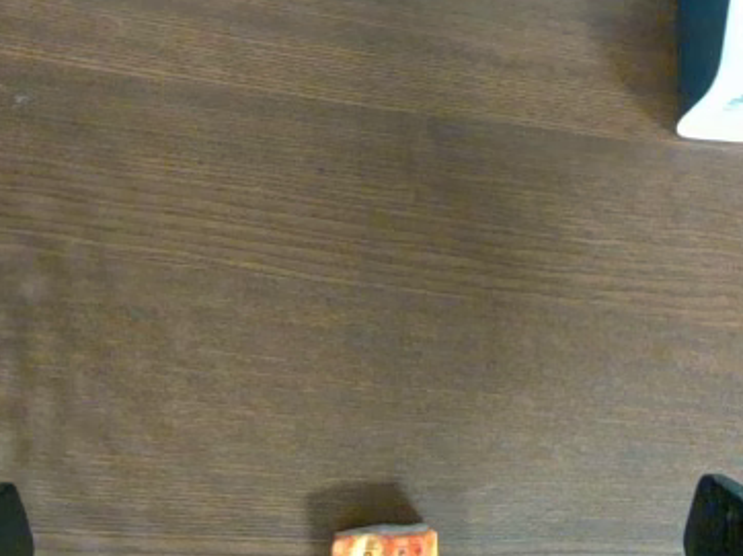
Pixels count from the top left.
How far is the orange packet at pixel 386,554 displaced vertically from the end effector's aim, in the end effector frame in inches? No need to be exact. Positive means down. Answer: 8
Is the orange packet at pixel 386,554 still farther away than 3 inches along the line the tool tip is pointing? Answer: Yes
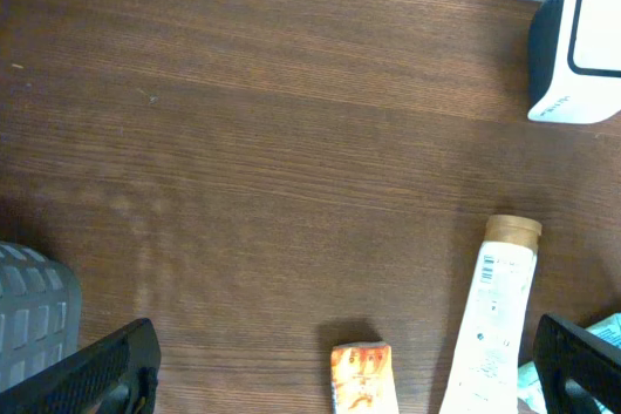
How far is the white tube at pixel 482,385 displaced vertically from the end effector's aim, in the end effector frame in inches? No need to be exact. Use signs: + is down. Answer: 9
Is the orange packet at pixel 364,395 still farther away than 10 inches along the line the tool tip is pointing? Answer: No
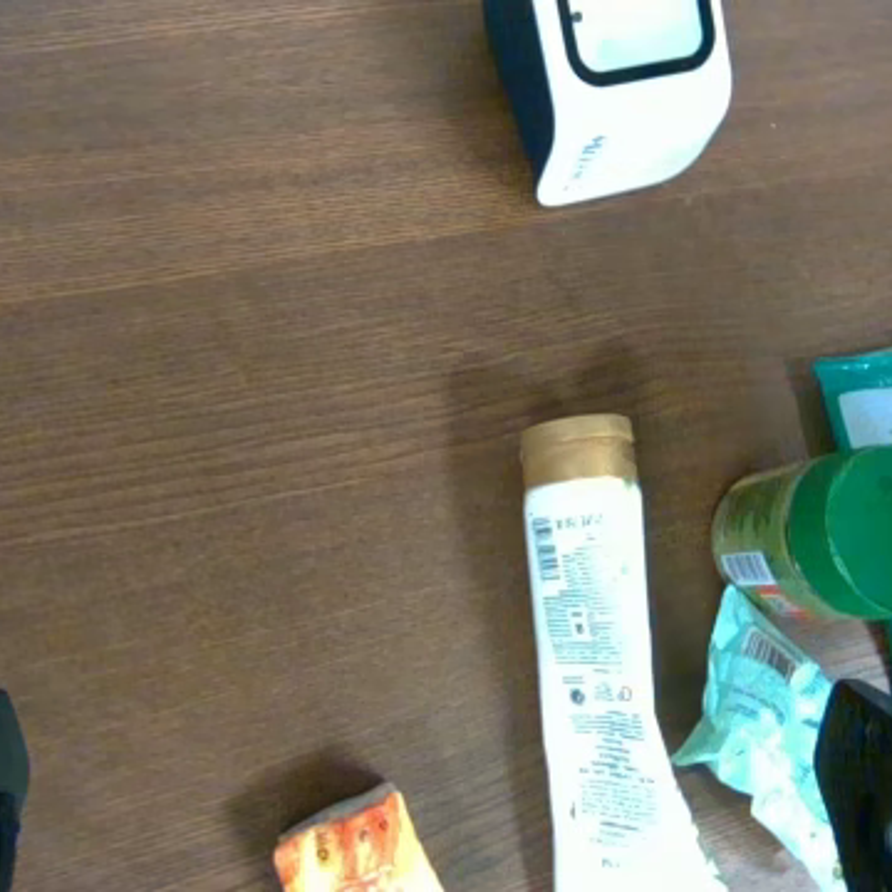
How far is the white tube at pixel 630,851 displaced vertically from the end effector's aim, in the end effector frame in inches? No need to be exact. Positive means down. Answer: 8
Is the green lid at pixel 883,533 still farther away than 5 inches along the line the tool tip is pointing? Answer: Yes
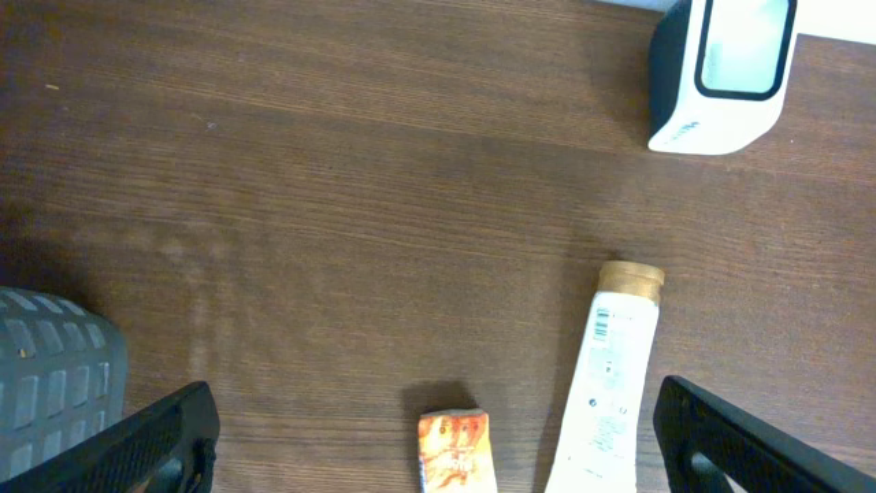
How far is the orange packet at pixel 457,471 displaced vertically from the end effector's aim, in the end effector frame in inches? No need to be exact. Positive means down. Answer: 9
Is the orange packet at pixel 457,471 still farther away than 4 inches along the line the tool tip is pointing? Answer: Yes
